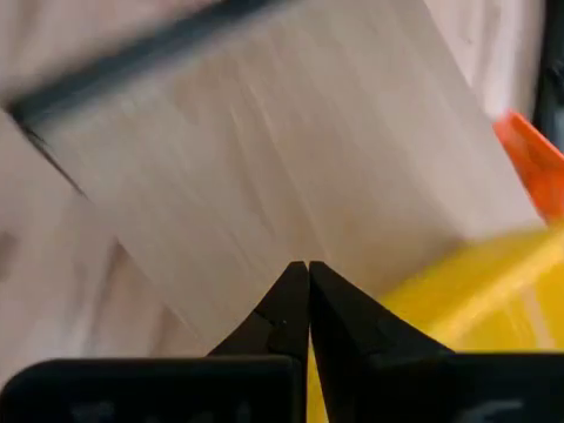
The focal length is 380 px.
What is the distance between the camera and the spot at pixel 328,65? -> ~18.4 cm
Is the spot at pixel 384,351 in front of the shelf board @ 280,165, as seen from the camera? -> yes
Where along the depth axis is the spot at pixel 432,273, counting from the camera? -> ~19.7 cm
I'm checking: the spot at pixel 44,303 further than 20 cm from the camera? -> yes
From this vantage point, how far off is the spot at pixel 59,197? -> ~26.3 cm
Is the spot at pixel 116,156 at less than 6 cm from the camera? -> no
